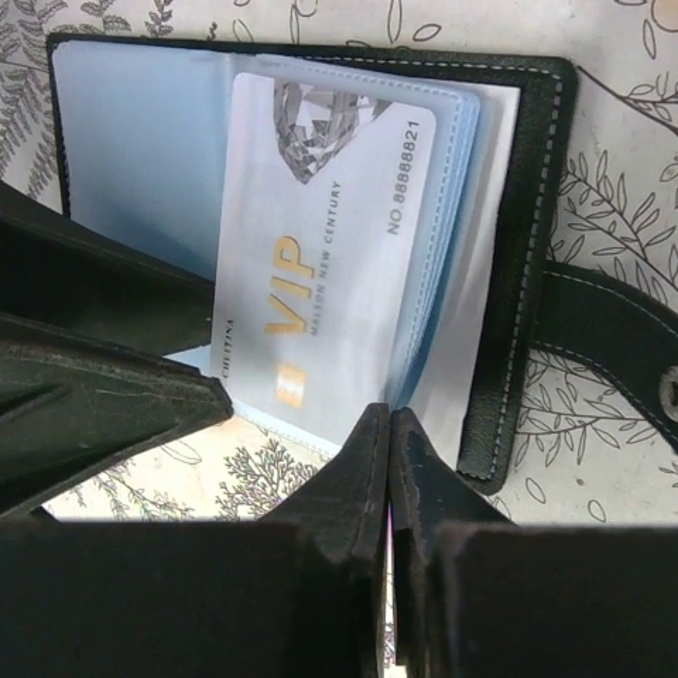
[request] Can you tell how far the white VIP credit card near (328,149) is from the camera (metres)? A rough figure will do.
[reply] About 0.14 metres
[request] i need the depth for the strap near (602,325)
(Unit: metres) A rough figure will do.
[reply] About 0.13 metres
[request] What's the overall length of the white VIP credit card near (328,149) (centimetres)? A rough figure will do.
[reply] About 9 centimetres
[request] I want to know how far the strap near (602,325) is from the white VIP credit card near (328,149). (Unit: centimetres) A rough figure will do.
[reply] About 7 centimetres
